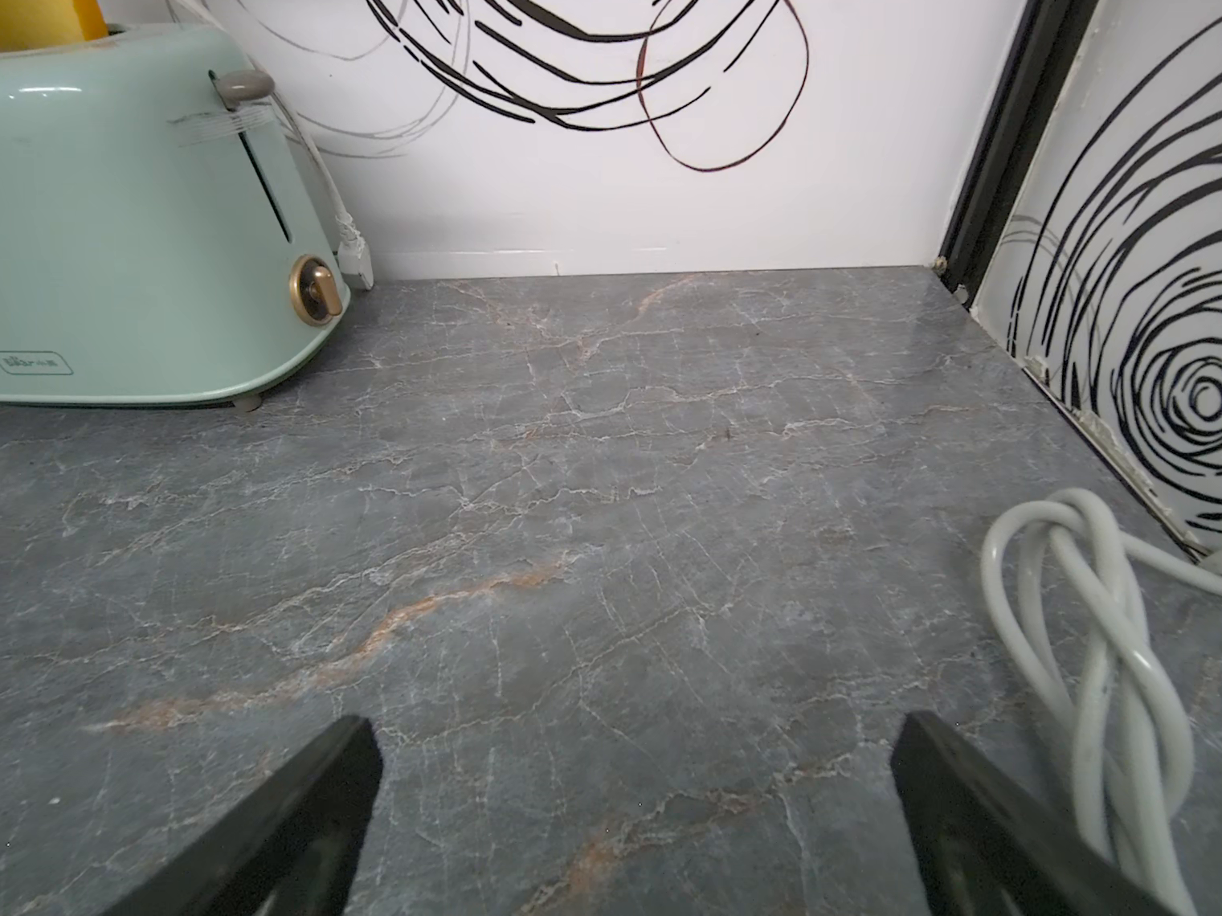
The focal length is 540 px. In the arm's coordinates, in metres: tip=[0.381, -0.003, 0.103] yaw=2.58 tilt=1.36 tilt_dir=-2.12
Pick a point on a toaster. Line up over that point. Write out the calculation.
Toaster: pixel (116, 264)
Spot straight below the gripper: (655, 896)
Error right in the picture ≈ -0.247 m
Error up in the picture ≈ 0.197 m
Picture right, in the arm's axes = (cos(yaw), sin(yaw)) = (cos(2.58), sin(2.58)) = (-0.846, 0.533)
Picture up, in the arm's axes = (-sin(yaw), cos(yaw)) = (-0.533, -0.846)
Move = error right * picture right + error up * picture up = -0.247 * (-0.846, 0.533) + 0.197 * (-0.533, -0.846) = (0.104, -0.298) m
New position = tip + move = (0.381, -0.003) + (0.104, -0.298) = (0.485, -0.301) m
Length of the move = sqrt(0.104^2 + (-0.298)^2) = 0.316 m
Lined up before moving (within 0.02 m)? 0.316 >= 0.02, so no
